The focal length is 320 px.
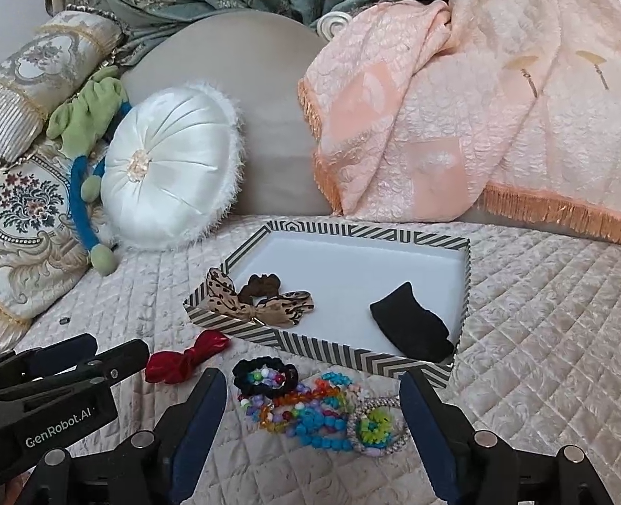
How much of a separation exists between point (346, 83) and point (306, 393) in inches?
20.10

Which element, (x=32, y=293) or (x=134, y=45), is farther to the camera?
(x=134, y=45)

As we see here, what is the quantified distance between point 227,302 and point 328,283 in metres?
0.135

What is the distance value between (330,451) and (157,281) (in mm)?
434

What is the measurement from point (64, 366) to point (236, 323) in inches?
8.21

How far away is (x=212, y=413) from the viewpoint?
0.308ft

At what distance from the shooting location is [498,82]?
42.4 cm

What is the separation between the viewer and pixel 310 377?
31.0 cm

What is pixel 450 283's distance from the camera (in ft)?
1.289

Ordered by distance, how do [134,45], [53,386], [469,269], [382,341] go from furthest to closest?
[134,45], [469,269], [382,341], [53,386]

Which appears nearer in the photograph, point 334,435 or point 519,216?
point 334,435

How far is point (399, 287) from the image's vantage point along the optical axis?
13.99 inches

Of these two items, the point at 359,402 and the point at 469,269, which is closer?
the point at 359,402

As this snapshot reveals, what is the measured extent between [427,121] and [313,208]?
0.987 feet

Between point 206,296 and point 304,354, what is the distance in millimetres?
178

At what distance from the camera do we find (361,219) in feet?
1.961

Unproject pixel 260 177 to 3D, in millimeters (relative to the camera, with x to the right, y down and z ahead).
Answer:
(-109, -167, 700)

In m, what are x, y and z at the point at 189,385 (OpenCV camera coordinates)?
(-0.135, 0.143, 0.318)

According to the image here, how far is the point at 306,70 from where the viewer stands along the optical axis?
58.4cm

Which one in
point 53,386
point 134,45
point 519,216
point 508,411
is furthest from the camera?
point 134,45

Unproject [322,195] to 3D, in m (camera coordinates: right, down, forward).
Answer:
(0.024, -0.119, 0.662)

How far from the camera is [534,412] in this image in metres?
0.216

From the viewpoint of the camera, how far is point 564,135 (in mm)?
384
